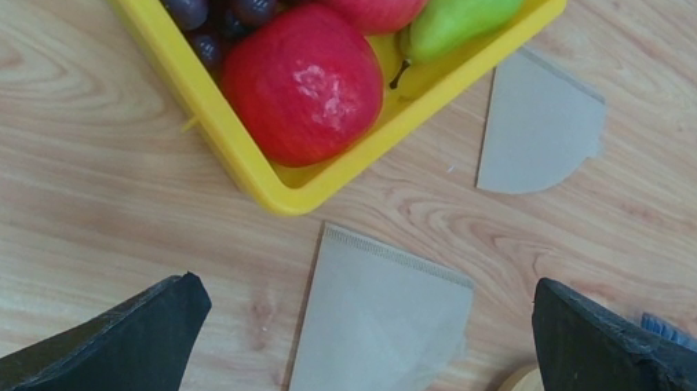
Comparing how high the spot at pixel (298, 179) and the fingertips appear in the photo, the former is higher.
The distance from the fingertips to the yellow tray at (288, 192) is 125 millimetres.
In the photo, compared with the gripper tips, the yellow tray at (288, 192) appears higher.
